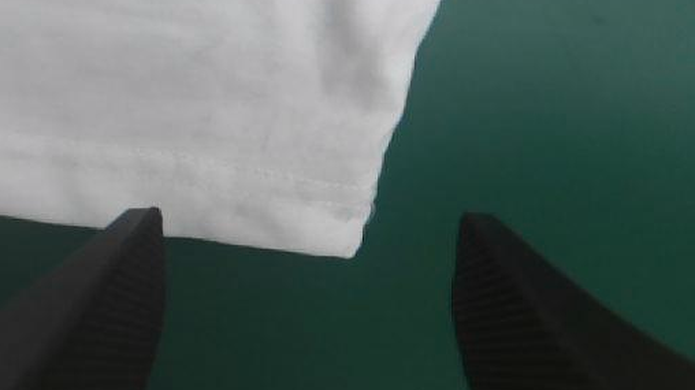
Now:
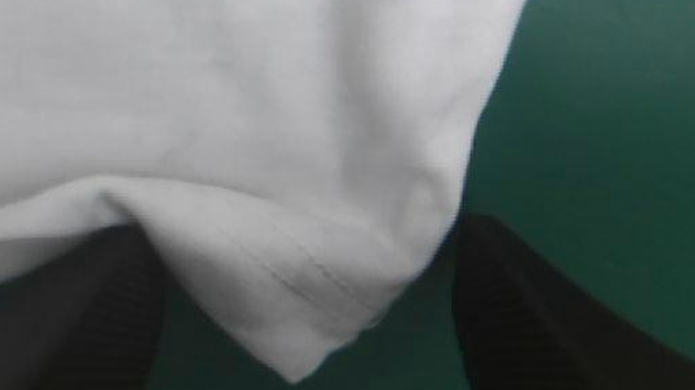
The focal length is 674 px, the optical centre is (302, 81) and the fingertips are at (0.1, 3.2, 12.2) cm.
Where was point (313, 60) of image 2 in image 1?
out of view
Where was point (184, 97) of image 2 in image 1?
[215, 15]
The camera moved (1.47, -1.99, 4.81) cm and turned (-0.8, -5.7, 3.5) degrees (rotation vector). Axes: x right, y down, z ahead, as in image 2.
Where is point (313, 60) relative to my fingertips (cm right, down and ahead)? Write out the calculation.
Match in image 1: out of view, so can't triangulate
Estimated depth ≈ 11.1 cm
Right of the camera = (x − centre x) × depth / focal length = (313 − 302) × 11.1 / 674 = 0.2 cm
Down from the camera = (y − centre y) × depth / focal length = (60 − 81) × 11.1 / 674 = -0.3 cm
Offset = (right, down, depth) − fingertips = (0.2, -0.3, 11.1) − (0.1, 3.2, 12.2) = (0.1, -3.5, -1.1) cm
If I closed now, would that point be between the fingertips? no
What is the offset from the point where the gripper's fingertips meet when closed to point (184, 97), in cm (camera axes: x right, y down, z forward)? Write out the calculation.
Match in image 1: (215, 15)
Lens distortion: small
With the camera's turn undone = (215, 15) rotated by (0.8, 5.7, -3.5) degrees = (278, 9)
Parallax in x = 278 − 184 = 94 px
Pixels from centre = 278 − 302 = -24 px
Depth = (focal length × move right − pixels from centre × move ahead) / parallax = (674 × 1.47 − (-24) × 4.81) / 94 = (990.78 − (-115.44)) / 94 = 1106.22 / 94 = 11.8 cm
Right of the camera = (x − centre x) × depth / focal length = (184 − 302) × 11.8 / 674 = -2.1 cm
Down from the camera = (y − centre y) × depth / focal length = (97 − 81) × 11.8 / 674 = 0.3 cm
Offset = (right, down, depth) − fingertips = (-2.1, 0.3, 11.8) − (0.1, 3.2, 12.2) = (-2.2, -2.9, -0.4) cm
If I closed now, would that point be between the fingertips? no
